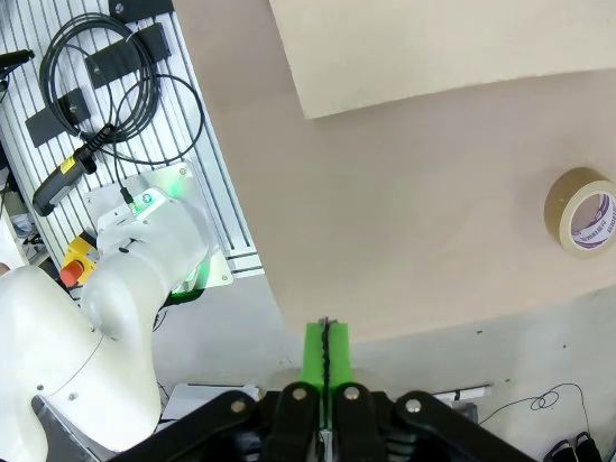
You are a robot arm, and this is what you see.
Prompt: What is the distance between the camera and the point at 348,208, in centimetres?
Response: 49.7 centimeters

Prompt: The point at 345,194 or the point at 90,172: which one is farther away from the camera?
Response: the point at 90,172

Prompt: The point at 90,172 to the tape located at 586,212, how far, in centimetres?
Response: 74.6 centimeters

